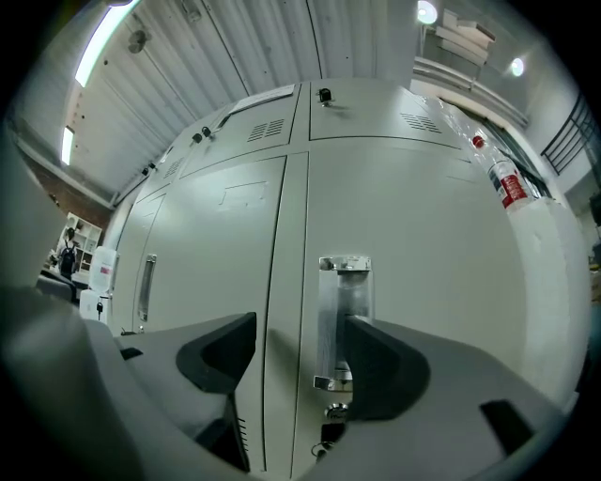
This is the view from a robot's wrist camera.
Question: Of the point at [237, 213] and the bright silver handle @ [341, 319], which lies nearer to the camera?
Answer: The bright silver handle @ [341, 319] is nearer the lens.

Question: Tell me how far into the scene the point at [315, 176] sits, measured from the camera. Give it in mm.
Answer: I'd estimate 160 millimetres.

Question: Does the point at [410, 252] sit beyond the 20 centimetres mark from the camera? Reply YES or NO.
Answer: NO

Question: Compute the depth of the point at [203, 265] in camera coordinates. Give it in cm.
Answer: The camera is 15.0 centimetres from the point at [203, 265].

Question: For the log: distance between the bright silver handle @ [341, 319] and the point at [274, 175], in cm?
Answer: Just about 18.1 centimetres.

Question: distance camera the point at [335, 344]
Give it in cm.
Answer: It's about 9.6 centimetres away.

